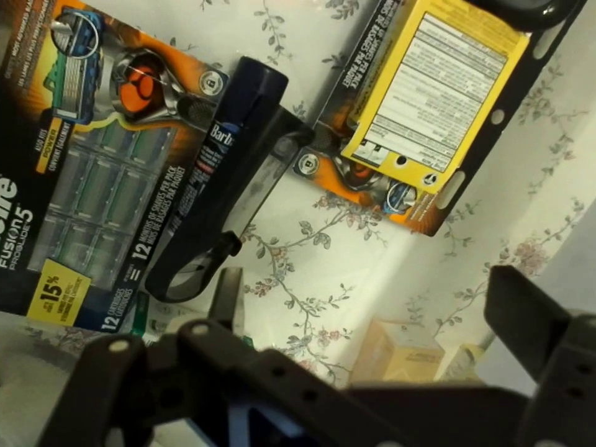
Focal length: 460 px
Operator: From the small tan box at [398, 350], how far is the yellow packet at [435, 93]?
(A) 0.20 m
(B) 0.10 m
(C) 0.05 m
Robot: (A)
Operator: Is the surface at [431, 50] nearer the camera than the small tan box at [398, 350], or is it the reverse?
(A) the surface at [431, 50]
(B) the small tan box at [398, 350]
Robot: (A)
Operator: What distance is the surface at [186, 107] from the camera at?
(A) 0.46 m
(B) 0.17 m
(C) 0.76 m
(D) 0.28 m
Robot: (D)
Operator: Compute the depth difference, the surface at [519, 123] minus the yellow packet at [435, 93].
(A) 0.04 m
(B) 0.07 m
Robot: (B)
Operator: From the viewpoint of this shot, is the surface at [92, 123] under 0.1 m away?
(A) Yes
(B) No
Robot: (B)
Operator: Distance of the surface at [281, 179] from the lens?
(A) 0.64 m
(B) 0.34 m
Robot: (B)
Operator: How far away from the viewer does the surface at [76, 25] sit?
(A) 0.52 m
(B) 0.24 m
(C) 0.11 m
Robot: (B)
Operator: How far does the camera sit from the surface at [110, 320]?
(A) 0.04 m
(B) 0.32 m
(C) 0.09 m
(D) 0.17 m
Robot: (B)
